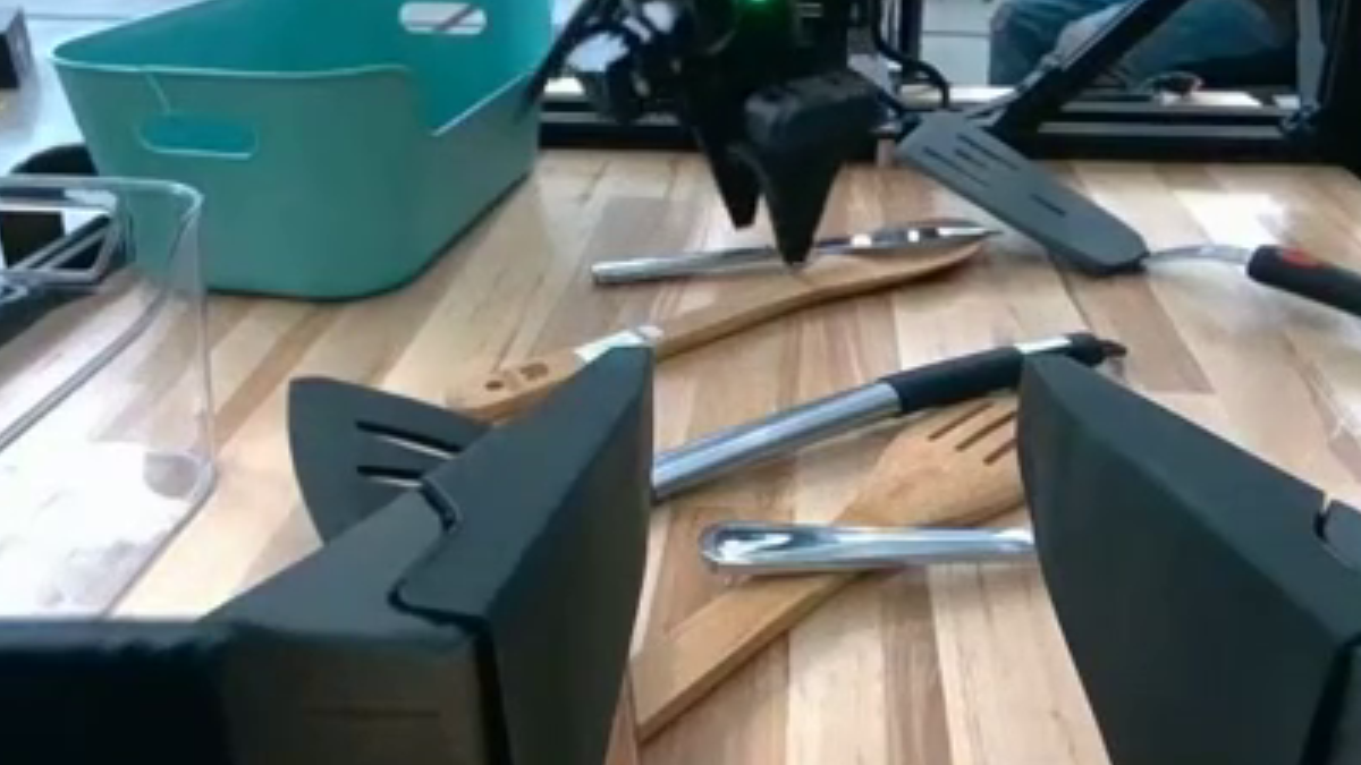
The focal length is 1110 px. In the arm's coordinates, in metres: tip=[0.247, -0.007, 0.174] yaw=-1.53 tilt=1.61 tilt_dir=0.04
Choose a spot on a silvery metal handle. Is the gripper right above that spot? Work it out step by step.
Silvery metal handle: at (743, 545)
Where the gripper would land: below the image
Gap right in the image ≈ -0.011 m
Gap up in the image ≈ 0.207 m
Image right, in the arm's axes = (cos(yaw), sin(yaw)) = (cos(-1.53), sin(-1.53)) = (0.041, -0.999)
Image up, in the arm's axes = (-sin(yaw), cos(yaw)) = (0.999, 0.041)
Move = gap right × image right + gap up × image up = -0.011 × (0.041, -0.999) + 0.207 × (0.999, 0.041) = (0.206, 0.019) m
Target = tip + move = (0.247, -0.007) + (0.206, 0.019) = (0.453, 0.012) m
Length of the move = √(0.206² + 0.019²) = 0.207 m
Lined up (within 0.02 m)? 0.207 ≥ 0.02, so no
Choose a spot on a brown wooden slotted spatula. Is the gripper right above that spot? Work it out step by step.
Brown wooden slotted spatula: at (947, 470)
Where the gripper would land: below the image
Gap right in the image ≈ 0.062 m
Gap up in the image ≈ 0.253 m
Image right, in the arm's axes = (cos(yaw), sin(yaw)) = (cos(-1.53), sin(-1.53)) = (0.041, -0.999)
Image up, in the arm's axes = (-sin(yaw), cos(yaw)) = (0.999, 0.041)
Move = gap right × image right + gap up × image up = 0.062 × (0.041, -0.999) + 0.253 × (0.999, 0.041) = (0.255, -0.052) m
Target = tip + move = (0.247, -0.007) + (0.255, -0.052) = (0.502, -0.059) m
Length of the move = √(0.255² + (-0.052)²) = 0.260 m
Lined up (within 0.02 m)? 0.260 ≥ 0.02, so no
